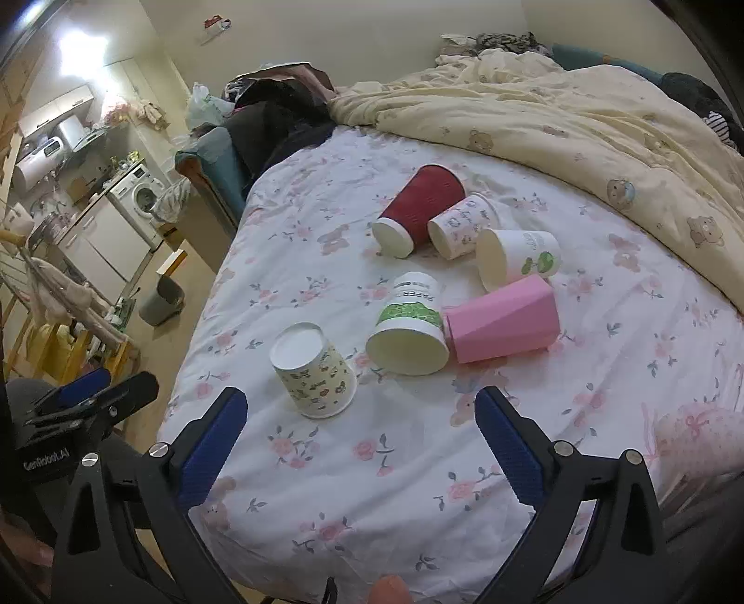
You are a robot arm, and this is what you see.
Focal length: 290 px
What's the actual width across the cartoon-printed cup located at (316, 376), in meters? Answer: It's about 0.055 m across.
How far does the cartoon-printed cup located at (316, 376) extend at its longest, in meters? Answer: Somewhere around 0.092 m.
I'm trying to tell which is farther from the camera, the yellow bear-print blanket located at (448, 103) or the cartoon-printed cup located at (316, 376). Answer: It would be the yellow bear-print blanket.
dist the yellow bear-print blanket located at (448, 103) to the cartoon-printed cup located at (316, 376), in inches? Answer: 24.7 in or so.
